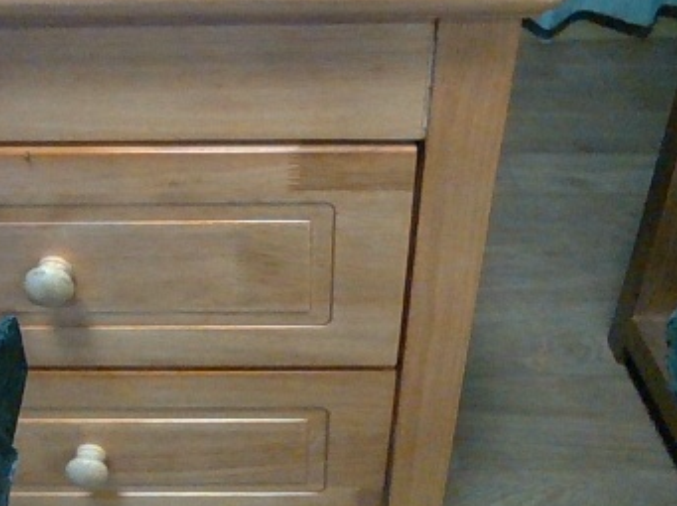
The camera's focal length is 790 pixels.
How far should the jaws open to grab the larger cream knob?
Approximately 0.024 meters.
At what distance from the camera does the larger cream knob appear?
It's about 0.398 meters away.
